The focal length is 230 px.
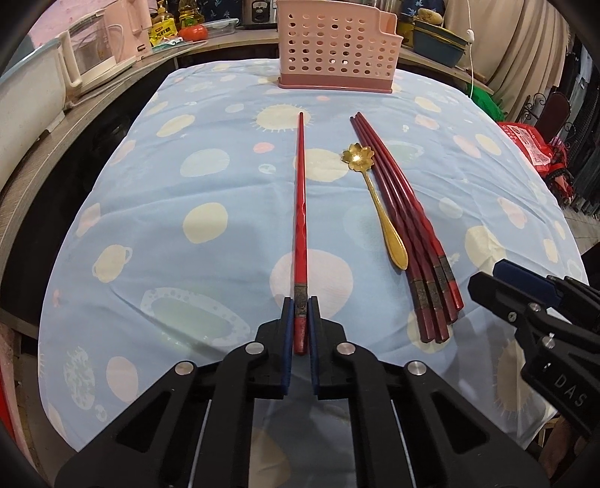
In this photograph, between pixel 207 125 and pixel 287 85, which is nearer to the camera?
pixel 207 125

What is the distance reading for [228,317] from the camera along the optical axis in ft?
0.40

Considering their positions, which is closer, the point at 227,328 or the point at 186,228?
the point at 227,328

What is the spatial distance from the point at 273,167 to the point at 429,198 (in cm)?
13.6

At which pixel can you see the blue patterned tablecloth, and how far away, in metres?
[187, 233], 0.151 metres

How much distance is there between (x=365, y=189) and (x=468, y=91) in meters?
0.96

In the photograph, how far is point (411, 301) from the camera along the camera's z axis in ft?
0.42

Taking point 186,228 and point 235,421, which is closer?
point 235,421

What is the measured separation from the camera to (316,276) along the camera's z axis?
5.38 inches

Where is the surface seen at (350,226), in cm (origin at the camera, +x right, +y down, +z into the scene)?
(3.4, -1.2, 15.7)

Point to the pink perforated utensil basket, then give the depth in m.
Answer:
(335, 49), 0.236 m

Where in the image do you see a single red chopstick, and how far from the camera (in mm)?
(300, 210), 161 mm

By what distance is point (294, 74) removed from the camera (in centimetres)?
27.2

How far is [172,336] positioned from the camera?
4.46 inches

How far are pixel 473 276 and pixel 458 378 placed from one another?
0.216 feet

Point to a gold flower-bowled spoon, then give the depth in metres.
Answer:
(379,210), 0.165 metres

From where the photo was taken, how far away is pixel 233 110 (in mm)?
246

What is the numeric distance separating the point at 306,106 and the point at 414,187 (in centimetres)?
16.7

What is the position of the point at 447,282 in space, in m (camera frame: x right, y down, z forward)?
(0.099, 0.026, 0.130)

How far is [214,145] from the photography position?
206 millimetres

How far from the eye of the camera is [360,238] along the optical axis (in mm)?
152
